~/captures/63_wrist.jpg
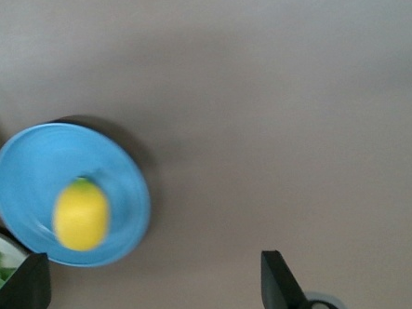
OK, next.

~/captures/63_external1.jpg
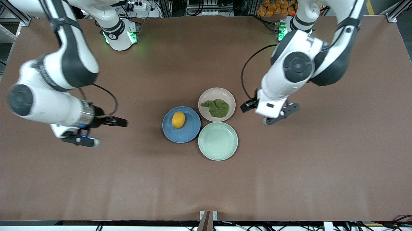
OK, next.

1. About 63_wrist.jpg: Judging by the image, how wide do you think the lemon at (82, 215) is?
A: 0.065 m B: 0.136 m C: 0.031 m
A: 0.065 m
